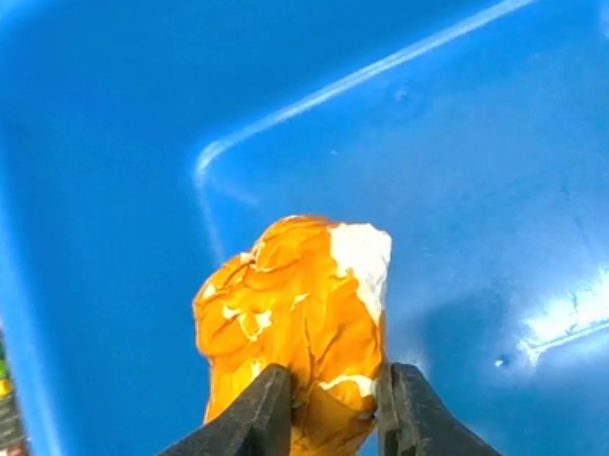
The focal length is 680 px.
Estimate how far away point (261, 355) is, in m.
0.144
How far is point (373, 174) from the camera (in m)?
0.337
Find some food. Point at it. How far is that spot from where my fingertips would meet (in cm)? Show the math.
Where the fingertips would meet: at (336, 377), depth ≈ 14.9 cm
Food: at (288, 303), depth ≈ 14.3 cm
Ahead = object depth - fingertip depth = 14.3 - 14.9 = -0.6 cm
Right of the fingertips ≈ -1.0 cm
Down from the fingertips ≈ -1.6 cm
Distance = √(ahead² + right² + down²) = √((-0.6)² + (-1.0)² + (-1.6)²) = 2.0 cm
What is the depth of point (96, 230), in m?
0.281
